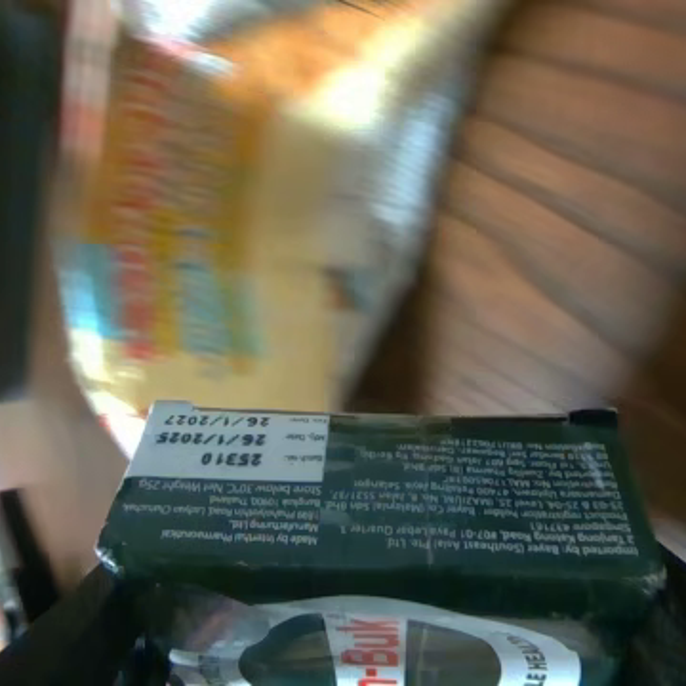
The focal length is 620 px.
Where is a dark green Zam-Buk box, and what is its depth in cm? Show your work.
Pixel: (471, 515)
Edge pixels: (142, 440), (660, 563)
Size in the image = √((660 − 142)² + (563 − 440)²) = 532 px
Real size ≈ 6.3 cm
Distance = focal length × real size ÷ size in the image = 620 × 6.3 ÷ 532 = 7.3 cm
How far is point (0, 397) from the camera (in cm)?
52.7
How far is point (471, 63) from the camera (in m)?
0.156
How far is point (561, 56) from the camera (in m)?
0.137
